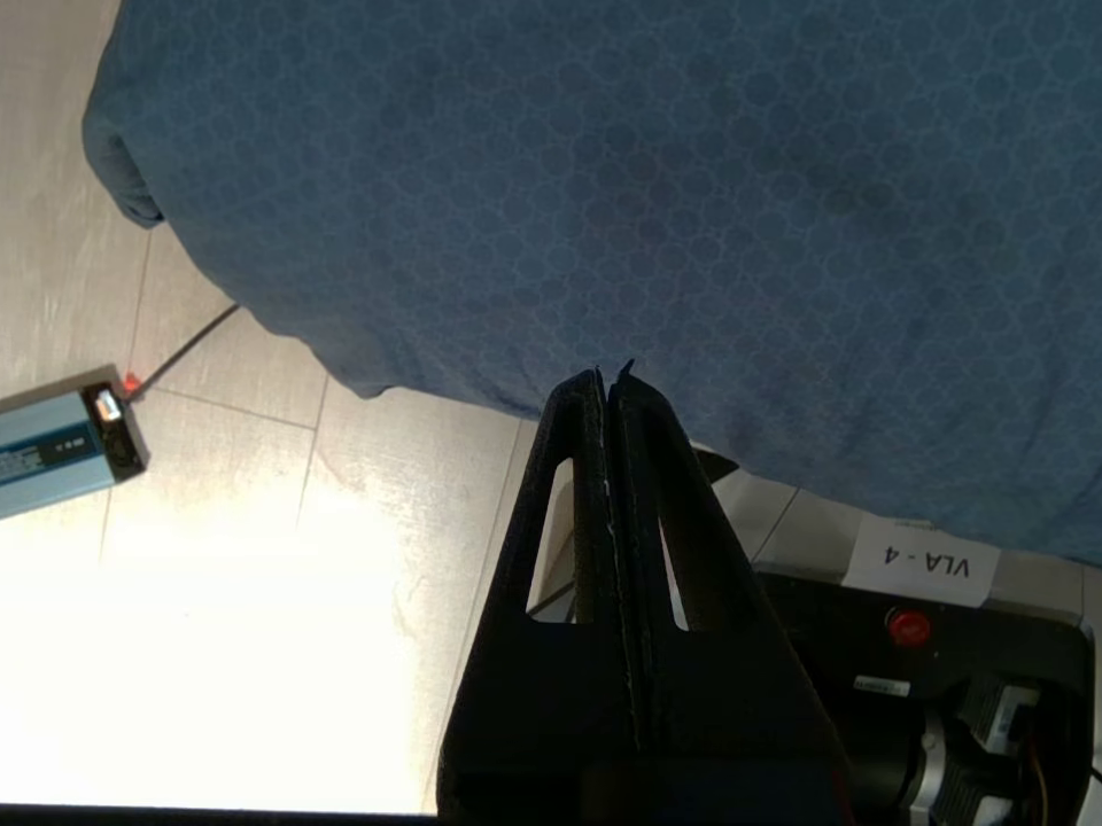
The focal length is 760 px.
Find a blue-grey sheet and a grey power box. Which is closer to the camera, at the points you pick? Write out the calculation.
Blue-grey sheet: pixel (846, 204), depth ≈ 16.8 cm
Grey power box: pixel (30, 457), depth ≈ 72.6 cm
Comparison: 16.8 < 72.6
Closer to the camera: blue-grey sheet
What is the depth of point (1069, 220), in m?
0.164
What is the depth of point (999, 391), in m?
0.191
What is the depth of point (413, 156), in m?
0.182
